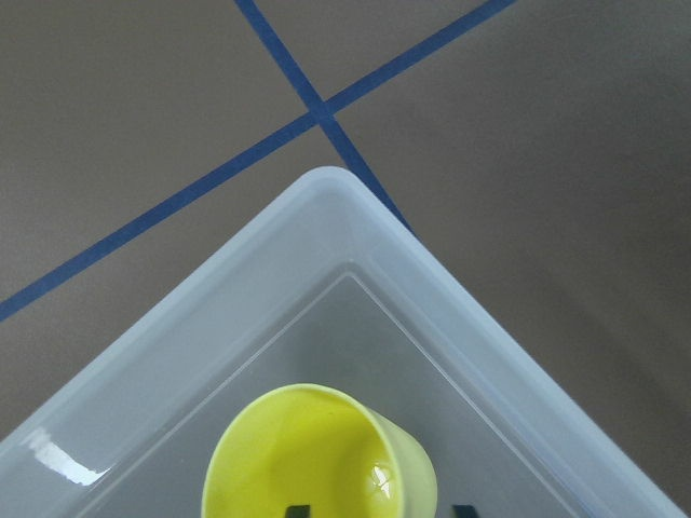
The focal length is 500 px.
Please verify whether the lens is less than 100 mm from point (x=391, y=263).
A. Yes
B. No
B
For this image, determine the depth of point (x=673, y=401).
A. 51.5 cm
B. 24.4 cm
B
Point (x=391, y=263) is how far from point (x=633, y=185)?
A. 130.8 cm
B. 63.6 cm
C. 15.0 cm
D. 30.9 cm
C
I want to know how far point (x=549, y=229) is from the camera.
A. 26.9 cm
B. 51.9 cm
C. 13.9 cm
A
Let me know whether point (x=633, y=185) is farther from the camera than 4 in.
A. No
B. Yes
B
